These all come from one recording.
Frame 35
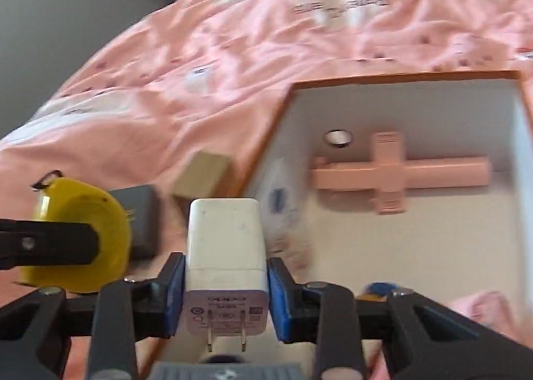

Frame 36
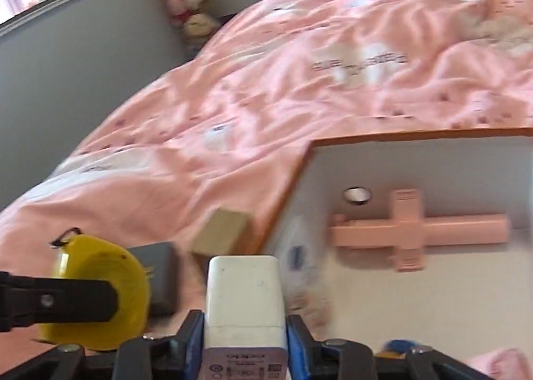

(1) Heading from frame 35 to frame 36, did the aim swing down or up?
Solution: up
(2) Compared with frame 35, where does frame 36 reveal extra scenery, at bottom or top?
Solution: top
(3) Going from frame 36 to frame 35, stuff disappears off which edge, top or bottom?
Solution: top
